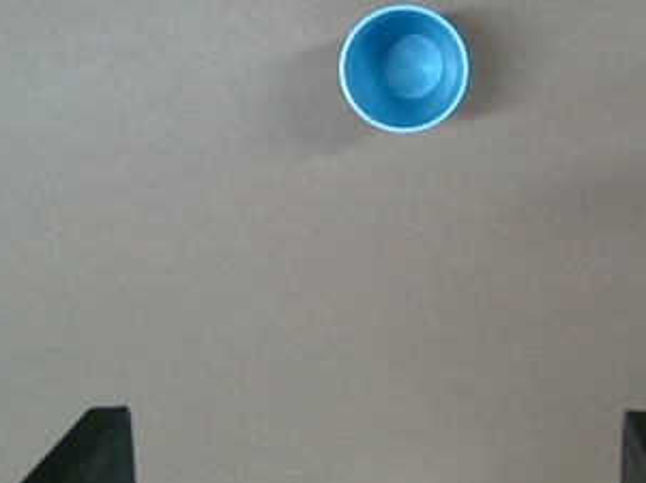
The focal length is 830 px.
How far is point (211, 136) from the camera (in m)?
0.61
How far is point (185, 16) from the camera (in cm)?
60.2
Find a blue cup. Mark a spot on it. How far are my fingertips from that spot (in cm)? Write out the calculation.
Where the fingertips would meet: pixel (377, 461), depth ≈ 16.4 cm
Blue cup: pixel (406, 63), depth ≈ 60.0 cm
Ahead = object depth − fingertip depth = 60.0 − 16.4 = 43.6 cm
Right of the fingertips ≈ -0.6 cm
Down from the fingertips ≈ -12.2 cm
Straight-line distance = √(ahead² + right² + down²) = √(43.6² + (-0.6)² + (-12.2)²) = 45.3 cm
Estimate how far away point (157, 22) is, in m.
0.60
